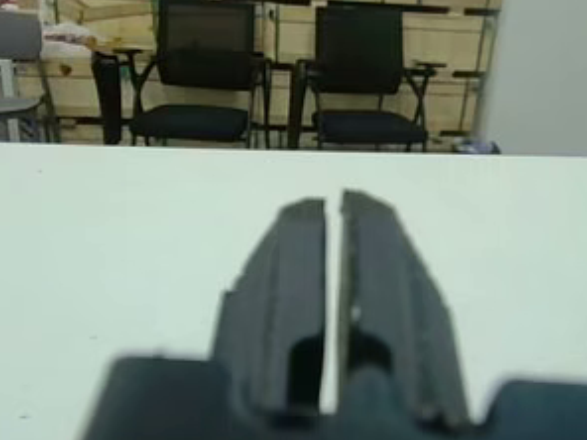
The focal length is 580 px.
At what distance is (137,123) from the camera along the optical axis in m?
2.417

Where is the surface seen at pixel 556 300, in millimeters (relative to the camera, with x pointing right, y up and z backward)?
(171, -52, -368)

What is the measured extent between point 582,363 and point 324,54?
2408 mm

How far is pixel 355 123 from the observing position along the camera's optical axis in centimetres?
250.4

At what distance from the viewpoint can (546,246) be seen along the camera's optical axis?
45.4 cm

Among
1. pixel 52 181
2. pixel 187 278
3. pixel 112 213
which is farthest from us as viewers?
pixel 52 181

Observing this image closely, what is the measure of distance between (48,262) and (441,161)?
0.480 m

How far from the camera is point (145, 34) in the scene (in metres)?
2.835

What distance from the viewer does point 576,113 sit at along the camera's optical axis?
2737 mm

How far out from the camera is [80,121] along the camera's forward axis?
9.051 ft

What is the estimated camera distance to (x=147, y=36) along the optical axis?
9.305 feet

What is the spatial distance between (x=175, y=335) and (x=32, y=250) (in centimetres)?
16.9

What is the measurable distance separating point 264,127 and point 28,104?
0.980 meters

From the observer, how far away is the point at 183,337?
0.317 metres

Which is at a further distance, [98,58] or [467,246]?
[98,58]

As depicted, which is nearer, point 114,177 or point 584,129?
point 114,177

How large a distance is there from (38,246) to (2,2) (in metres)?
3.178

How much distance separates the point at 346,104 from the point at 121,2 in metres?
1.125

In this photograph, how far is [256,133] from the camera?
2772 mm

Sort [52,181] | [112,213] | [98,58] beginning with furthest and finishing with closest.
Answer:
[98,58] > [52,181] > [112,213]

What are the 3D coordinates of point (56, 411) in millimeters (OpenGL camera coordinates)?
(-104, -84, -258)

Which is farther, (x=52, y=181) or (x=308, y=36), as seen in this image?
(x=308, y=36)

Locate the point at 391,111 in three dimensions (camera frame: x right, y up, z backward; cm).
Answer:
(46.7, 51.2, -279.6)
